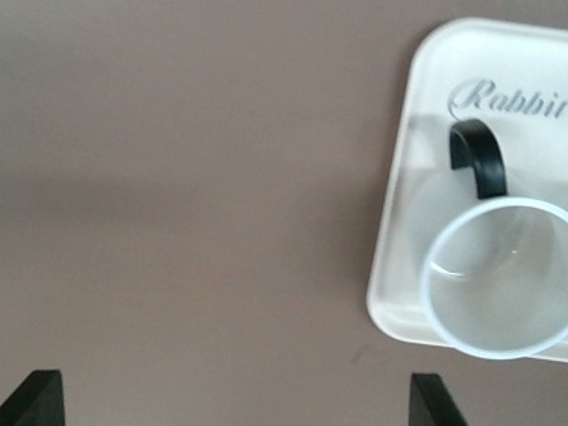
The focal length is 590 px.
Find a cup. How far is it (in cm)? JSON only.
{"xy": [508, 263], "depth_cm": 39.3}
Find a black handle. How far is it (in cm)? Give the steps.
Location: (474, 149)
Endpoints: (467, 119), (485, 198)
Span in pixels = √((485 - 467)² + (198 - 119)²) = 81 px
Real span ≈ 4.5 cm
Depth = focal length · real span / span in pixels = 590 · 4.5 / 81 = 32.8 cm
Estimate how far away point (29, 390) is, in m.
0.137
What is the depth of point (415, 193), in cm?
38.4
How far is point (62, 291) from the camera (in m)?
0.424
